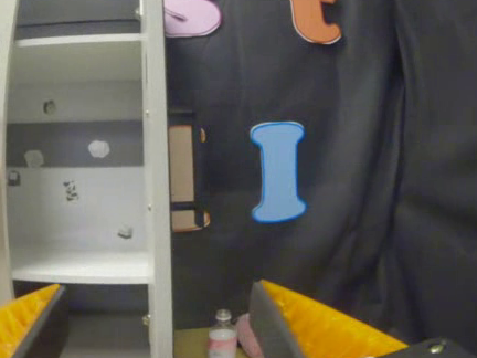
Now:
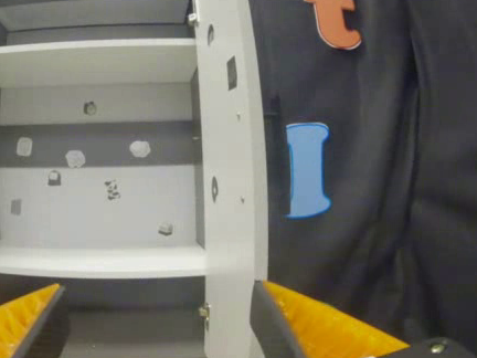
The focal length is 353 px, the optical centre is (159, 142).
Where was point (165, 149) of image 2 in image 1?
[123, 149]
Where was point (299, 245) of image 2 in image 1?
[272, 251]
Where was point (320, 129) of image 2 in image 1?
[294, 129]
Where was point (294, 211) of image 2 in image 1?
[264, 215]
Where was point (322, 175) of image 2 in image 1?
[297, 177]
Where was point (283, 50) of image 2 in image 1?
[255, 45]
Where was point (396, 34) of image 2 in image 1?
[381, 29]
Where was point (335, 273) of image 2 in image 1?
[312, 280]
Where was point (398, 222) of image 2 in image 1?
[380, 228]
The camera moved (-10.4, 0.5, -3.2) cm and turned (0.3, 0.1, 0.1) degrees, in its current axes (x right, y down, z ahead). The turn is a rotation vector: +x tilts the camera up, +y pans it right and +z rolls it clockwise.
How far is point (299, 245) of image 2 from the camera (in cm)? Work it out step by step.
Same point in image 1: (272, 251)
Lens distortion: too large to triangulate
Depth ≈ 97.1 cm
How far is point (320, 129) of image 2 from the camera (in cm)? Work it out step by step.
Same point in image 1: (294, 129)
Lens distortion: too large to triangulate
Depth ≈ 99.8 cm
